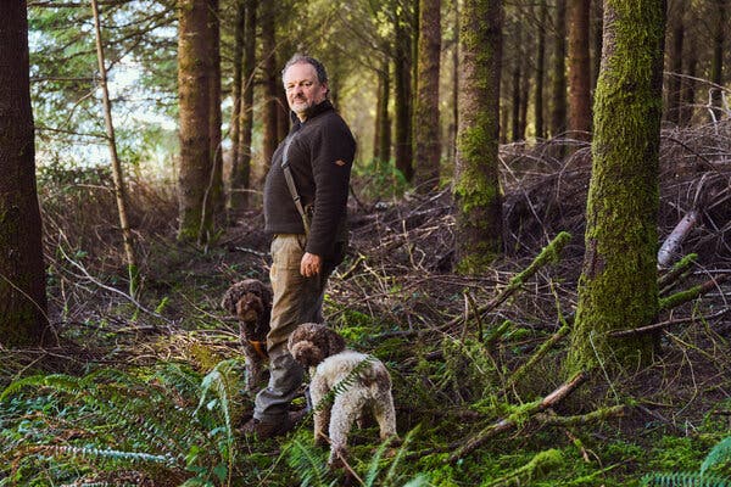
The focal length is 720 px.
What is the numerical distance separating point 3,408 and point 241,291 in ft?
6.12

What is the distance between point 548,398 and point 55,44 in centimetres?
1351

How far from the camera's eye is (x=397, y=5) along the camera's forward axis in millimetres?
18766

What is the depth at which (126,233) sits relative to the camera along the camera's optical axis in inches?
332

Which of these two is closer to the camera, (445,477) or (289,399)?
(445,477)

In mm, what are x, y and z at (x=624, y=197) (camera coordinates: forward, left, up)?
(4453, -1591, 281)

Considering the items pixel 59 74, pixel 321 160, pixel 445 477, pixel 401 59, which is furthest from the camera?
pixel 401 59

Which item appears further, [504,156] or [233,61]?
[233,61]

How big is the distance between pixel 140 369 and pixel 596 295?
3.53m

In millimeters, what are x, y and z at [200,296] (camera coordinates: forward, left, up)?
(8805, 2006, -644)

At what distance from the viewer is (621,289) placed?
14.8 feet

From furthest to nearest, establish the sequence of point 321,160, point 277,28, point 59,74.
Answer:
point 277,28 > point 59,74 > point 321,160

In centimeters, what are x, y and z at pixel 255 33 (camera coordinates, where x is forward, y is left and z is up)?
(1608, 245, 466)

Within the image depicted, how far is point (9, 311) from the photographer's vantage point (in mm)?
5641

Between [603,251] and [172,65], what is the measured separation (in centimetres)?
1526

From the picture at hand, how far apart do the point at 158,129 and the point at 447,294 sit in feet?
40.8

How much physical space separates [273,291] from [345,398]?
1257 millimetres

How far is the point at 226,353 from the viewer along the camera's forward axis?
615 cm

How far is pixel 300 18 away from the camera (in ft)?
61.1

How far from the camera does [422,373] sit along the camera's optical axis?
16.9 ft

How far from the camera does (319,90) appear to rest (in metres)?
4.63

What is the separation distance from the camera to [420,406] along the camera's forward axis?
4.62 metres

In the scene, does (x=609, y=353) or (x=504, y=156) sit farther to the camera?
(x=504, y=156)
